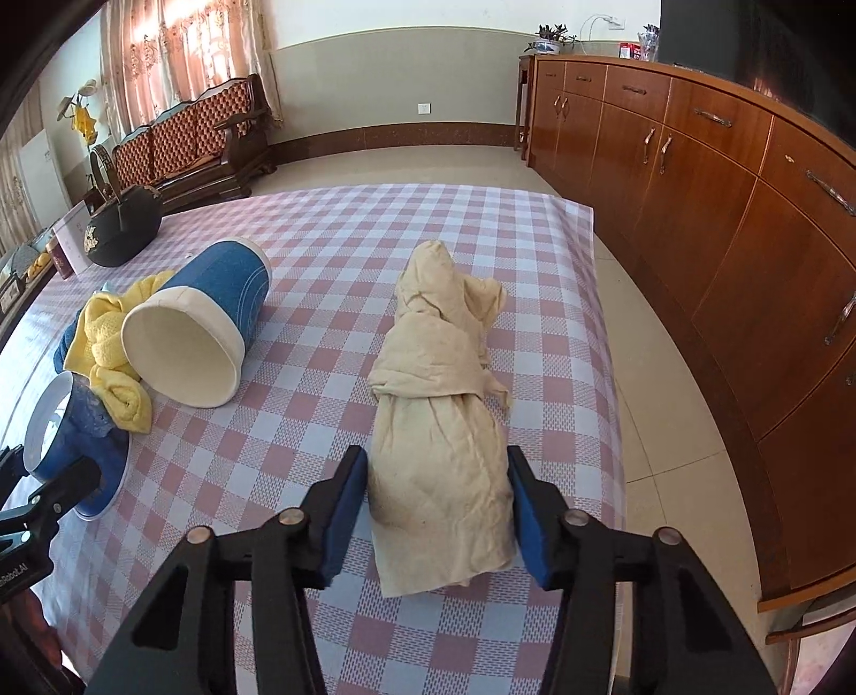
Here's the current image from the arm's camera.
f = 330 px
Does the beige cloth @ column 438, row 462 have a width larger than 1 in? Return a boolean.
true
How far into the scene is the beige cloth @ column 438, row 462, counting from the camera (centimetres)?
Estimated at 9.5 cm.
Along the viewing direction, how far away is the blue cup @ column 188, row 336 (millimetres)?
Roughly 127 mm.
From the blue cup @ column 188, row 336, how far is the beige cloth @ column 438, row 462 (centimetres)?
13.2 cm or so.
